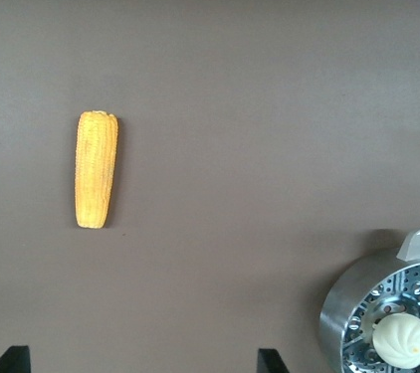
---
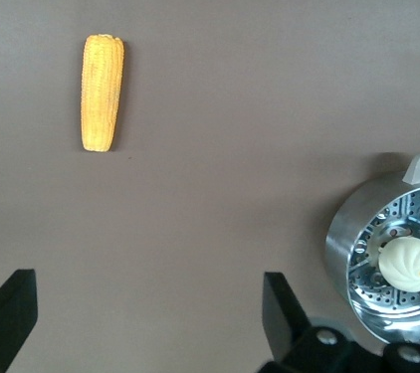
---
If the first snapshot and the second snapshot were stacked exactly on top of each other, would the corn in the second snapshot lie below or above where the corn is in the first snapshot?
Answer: Above
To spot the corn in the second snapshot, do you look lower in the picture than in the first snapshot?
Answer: No
